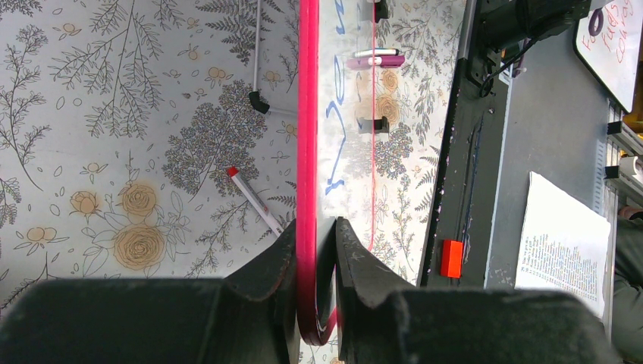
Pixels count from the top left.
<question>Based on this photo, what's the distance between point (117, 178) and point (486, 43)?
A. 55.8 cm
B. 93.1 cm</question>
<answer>A. 55.8 cm</answer>
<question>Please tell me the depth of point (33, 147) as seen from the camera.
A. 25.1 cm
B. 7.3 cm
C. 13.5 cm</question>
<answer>A. 25.1 cm</answer>
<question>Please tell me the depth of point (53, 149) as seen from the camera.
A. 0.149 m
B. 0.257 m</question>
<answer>B. 0.257 m</answer>
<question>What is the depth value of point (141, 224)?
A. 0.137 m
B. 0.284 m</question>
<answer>B. 0.284 m</answer>
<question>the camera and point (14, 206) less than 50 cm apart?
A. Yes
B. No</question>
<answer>A. Yes</answer>
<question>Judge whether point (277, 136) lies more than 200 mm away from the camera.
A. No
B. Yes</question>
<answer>B. Yes</answer>
